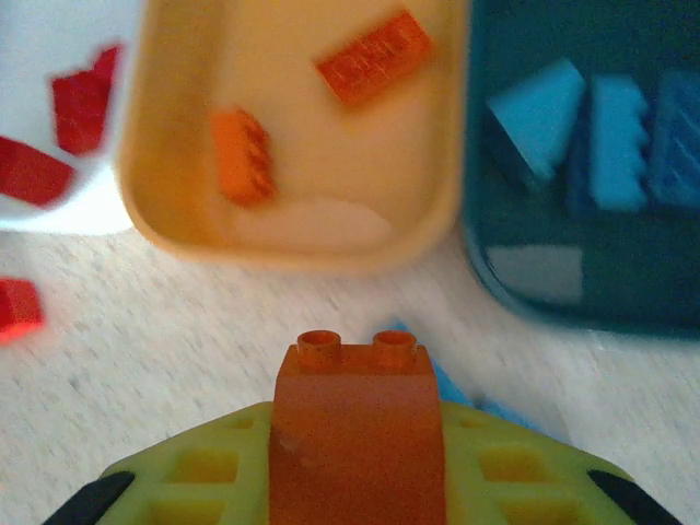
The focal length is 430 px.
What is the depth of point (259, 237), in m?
0.256
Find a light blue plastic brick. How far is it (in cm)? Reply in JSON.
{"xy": [531, 119], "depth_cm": 21.3}
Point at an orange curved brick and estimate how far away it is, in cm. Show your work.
Location: (356, 448)
Opposite edges: (271, 428), (441, 428)
Span in pixels = 441 - 271 = 170 px
Actual span ≈ 3.0 cm
Depth = focal length * actual span / span in pixels = 430 * 3.0 / 170 = 7.6 cm
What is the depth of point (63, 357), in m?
0.264
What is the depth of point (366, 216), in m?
0.250
